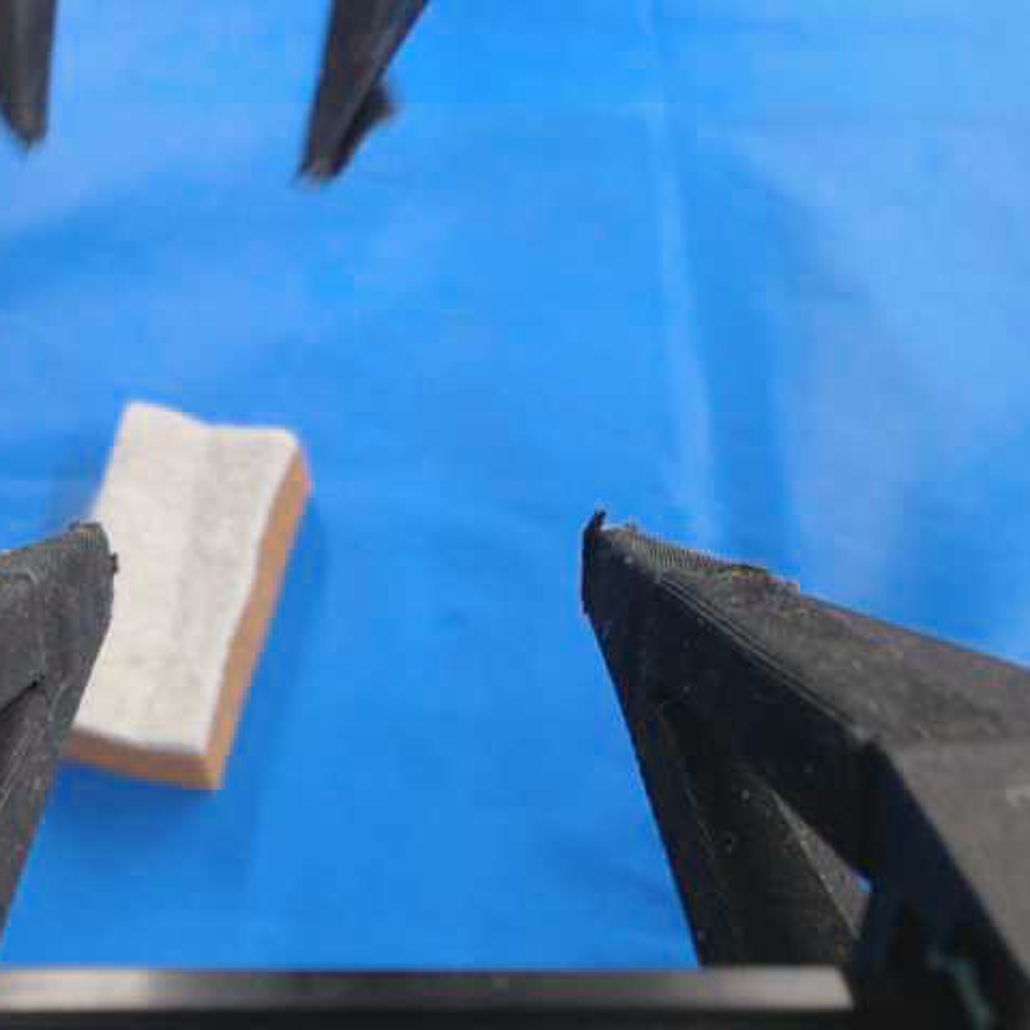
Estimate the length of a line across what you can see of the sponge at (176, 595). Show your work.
Physical size ≈ 10.4 cm
Edges: (131, 775), (219, 425)
Size in the image = √((219 - 131)² + (775 - 425)²) = 361 px
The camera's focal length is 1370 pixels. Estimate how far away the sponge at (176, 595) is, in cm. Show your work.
Depth = focal length × physical size / size in the image = 1370 × 10.4 / 361 = 39.5 cm
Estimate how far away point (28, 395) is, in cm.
44.6
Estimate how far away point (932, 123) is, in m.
0.49
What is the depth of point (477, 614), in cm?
40.0
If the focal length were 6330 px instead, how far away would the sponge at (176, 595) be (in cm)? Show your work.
Depth = focal length × physical size / size in the image = 6330 × 10.4 / 361 = 182.4 cm
